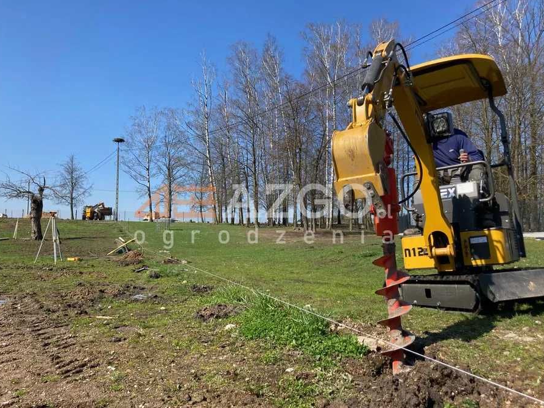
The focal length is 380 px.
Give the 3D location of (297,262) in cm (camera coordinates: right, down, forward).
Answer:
(100, 227, 1488)

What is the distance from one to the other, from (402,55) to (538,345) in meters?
3.61

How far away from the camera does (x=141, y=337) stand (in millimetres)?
4887

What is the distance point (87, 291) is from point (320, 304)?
195 inches

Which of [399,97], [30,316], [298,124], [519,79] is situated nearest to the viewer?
[399,97]

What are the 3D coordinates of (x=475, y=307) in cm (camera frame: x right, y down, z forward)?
(273, 139, 509)

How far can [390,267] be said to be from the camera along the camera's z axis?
149 inches

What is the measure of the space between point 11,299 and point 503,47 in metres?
28.0

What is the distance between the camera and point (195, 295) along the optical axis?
7734mm

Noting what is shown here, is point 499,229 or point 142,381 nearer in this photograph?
point 142,381

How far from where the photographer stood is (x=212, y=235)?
28.5 m

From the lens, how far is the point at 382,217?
3.60 metres

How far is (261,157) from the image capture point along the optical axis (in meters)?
36.7

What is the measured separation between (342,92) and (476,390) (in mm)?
26284

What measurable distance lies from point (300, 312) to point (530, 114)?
83.9 ft

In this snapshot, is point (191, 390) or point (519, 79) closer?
point (191, 390)

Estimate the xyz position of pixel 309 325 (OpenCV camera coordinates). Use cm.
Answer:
(45, 148, 466)

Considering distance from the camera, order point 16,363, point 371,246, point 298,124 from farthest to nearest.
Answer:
point 298,124
point 371,246
point 16,363

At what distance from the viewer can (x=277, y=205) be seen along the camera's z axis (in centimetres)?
3981

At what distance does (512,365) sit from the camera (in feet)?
11.8

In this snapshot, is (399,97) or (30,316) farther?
(30,316)

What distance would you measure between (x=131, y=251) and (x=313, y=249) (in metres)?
8.09

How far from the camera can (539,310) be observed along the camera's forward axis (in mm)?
5495
